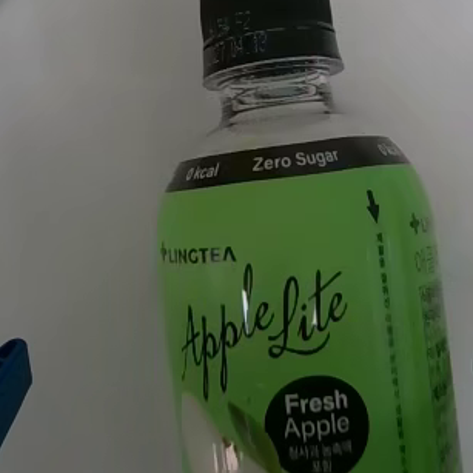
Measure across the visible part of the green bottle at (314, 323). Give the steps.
Physical size ~ 5.8 cm
Opposite edges: (169, 340), (443, 308)
Apparent size = sqrt((443 - 169)**2 + (340 - 308)**2) = 276 px
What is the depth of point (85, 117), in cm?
17.0
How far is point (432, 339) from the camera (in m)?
0.120
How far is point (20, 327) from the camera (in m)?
0.168
